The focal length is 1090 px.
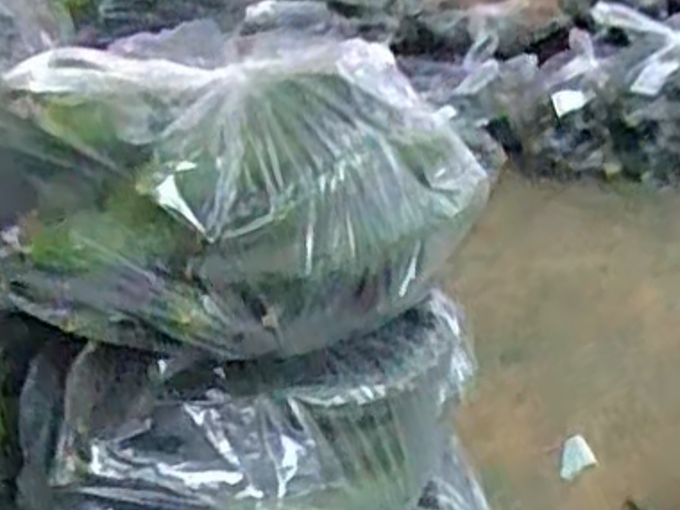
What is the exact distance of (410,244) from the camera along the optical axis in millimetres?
621

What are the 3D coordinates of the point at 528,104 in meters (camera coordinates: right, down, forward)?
(0.349, -0.278, 2.115)

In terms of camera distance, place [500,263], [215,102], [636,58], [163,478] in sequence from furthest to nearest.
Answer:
[636,58], [500,263], [215,102], [163,478]

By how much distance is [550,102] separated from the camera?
2.004 metres

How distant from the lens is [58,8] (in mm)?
1358

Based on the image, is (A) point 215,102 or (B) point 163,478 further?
(A) point 215,102

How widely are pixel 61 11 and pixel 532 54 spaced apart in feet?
3.933

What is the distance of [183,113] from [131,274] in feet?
0.365

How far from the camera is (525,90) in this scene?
2.203 meters

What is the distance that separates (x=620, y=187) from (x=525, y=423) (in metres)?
0.707

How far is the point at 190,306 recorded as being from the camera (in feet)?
1.756

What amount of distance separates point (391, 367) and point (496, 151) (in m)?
1.462

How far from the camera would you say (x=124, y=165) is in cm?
55.0

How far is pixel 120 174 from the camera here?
0.544m

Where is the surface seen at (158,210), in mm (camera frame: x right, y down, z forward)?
(-87, -21, 519)

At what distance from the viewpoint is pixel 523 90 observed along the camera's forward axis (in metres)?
2.206

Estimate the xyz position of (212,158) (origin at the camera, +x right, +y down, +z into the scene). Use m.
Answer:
(-0.066, -0.049, 0.558)

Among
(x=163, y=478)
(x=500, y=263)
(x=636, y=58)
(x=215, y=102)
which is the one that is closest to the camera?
(x=163, y=478)

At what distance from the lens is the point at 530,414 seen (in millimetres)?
1229

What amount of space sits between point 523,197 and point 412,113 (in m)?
1.317

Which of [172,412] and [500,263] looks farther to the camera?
[500,263]

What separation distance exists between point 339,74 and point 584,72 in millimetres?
1493

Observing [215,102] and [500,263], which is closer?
[215,102]
